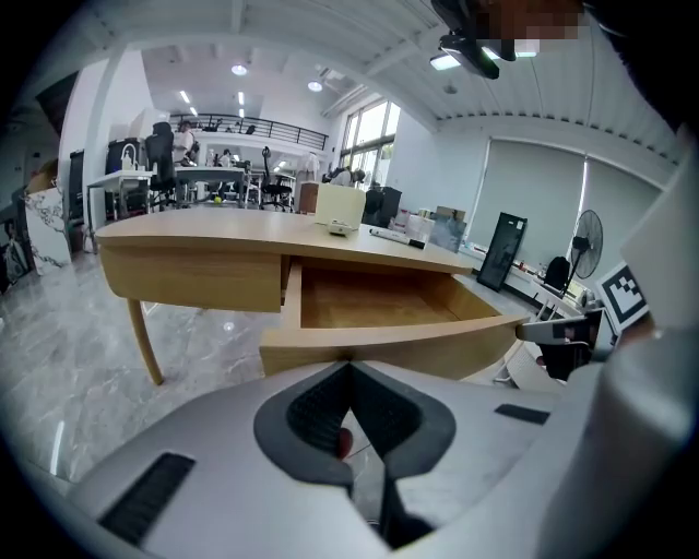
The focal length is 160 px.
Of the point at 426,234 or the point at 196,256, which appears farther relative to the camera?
the point at 426,234

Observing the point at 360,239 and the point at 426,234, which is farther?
the point at 426,234

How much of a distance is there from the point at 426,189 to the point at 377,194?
1.106 metres

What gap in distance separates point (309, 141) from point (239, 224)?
812.0 cm

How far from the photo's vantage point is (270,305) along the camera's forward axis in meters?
0.260

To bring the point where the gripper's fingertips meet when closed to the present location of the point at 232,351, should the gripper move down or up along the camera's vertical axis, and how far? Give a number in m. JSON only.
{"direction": "down", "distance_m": 0.199}

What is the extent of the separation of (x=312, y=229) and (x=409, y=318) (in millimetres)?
236

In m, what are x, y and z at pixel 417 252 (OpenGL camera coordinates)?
(0.138, 0.053, -0.307)

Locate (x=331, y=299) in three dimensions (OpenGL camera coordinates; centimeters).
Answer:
(-1.9, -2.4, -20.2)

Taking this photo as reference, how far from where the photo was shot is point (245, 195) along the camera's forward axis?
3406 millimetres

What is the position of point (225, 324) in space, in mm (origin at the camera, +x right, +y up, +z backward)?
(-510, -189, -595)

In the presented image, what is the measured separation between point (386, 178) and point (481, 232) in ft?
9.034

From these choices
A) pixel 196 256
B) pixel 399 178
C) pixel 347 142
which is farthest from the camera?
pixel 347 142

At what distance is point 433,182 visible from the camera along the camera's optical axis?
293.0cm

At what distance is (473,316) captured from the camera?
0.696 feet

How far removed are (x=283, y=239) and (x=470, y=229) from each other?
11.441 feet

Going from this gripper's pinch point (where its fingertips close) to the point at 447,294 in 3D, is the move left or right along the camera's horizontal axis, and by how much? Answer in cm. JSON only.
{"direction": "right", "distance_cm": 21.8}

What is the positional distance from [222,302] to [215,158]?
82.66 inches

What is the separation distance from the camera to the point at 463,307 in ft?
0.789

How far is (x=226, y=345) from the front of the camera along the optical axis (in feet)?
1.663

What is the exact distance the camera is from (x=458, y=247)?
261.4 cm

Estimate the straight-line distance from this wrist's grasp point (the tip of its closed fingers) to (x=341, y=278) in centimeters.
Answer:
25.7

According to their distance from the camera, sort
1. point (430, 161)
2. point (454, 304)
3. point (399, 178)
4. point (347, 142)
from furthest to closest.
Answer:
point (347, 142)
point (399, 178)
point (430, 161)
point (454, 304)

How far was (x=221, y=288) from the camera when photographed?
224 millimetres

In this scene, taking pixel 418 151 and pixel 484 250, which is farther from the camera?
pixel 418 151

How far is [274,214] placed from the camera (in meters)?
0.497

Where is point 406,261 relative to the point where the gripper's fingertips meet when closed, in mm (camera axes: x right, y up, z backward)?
(83, 82, -133)
